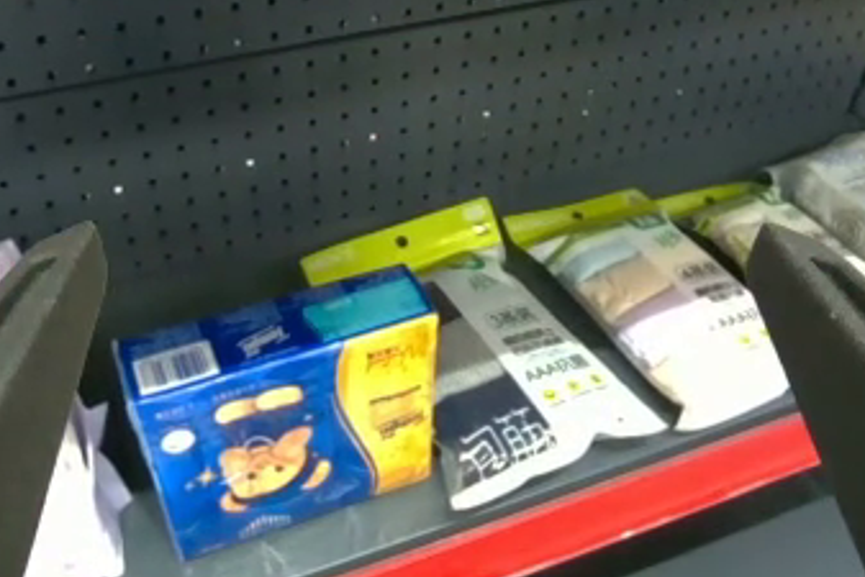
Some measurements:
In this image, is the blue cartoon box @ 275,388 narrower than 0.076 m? no
